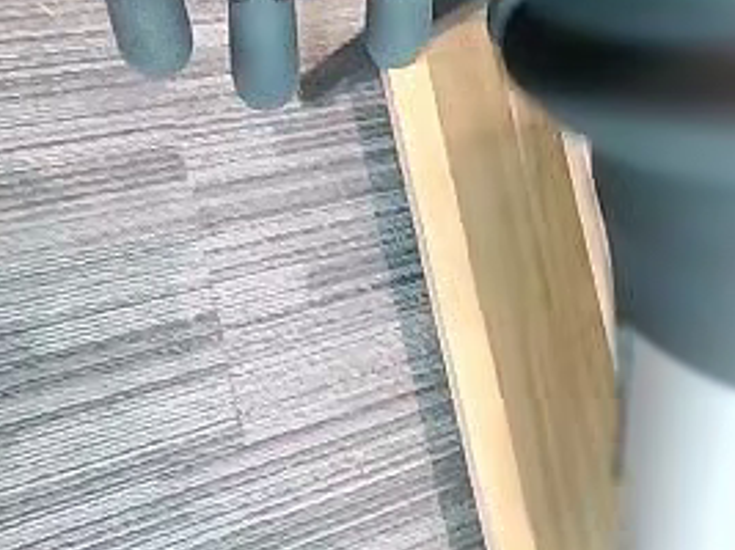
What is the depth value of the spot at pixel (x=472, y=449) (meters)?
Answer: 0.571 meters
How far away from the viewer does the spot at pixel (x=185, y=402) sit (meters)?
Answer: 0.581 meters
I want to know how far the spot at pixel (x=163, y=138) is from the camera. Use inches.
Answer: 22.5 inches
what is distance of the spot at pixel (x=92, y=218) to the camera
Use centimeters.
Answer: 55.0 centimeters
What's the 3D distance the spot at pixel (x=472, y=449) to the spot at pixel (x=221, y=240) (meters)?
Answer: 0.224 meters
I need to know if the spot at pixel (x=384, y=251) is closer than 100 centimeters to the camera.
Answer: Yes
